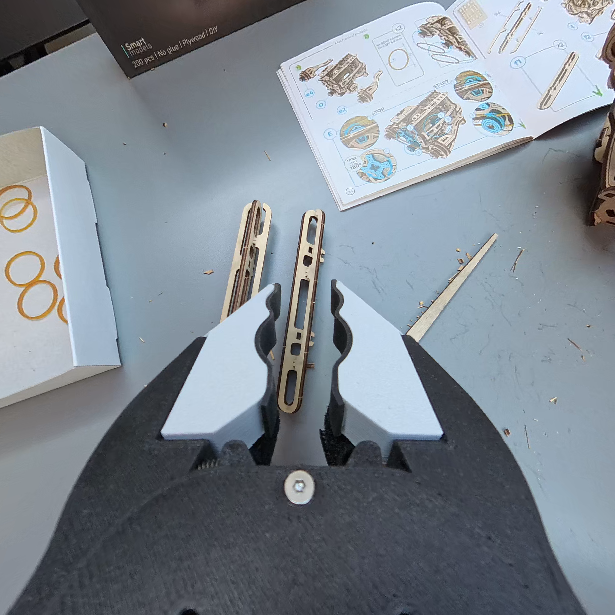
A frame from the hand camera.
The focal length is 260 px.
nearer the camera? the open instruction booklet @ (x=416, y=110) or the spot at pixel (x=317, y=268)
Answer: The spot at pixel (x=317, y=268) is closest.
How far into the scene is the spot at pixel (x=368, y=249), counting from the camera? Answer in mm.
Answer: Around 179 mm.
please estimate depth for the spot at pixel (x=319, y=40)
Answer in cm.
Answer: 22.0 cm or so.
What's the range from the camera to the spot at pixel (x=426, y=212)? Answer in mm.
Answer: That's 184 mm.
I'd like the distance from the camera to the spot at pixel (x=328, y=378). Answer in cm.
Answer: That's 16.2 cm.
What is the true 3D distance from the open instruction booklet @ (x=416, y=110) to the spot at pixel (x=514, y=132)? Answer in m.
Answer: Looks like 0.070 m.
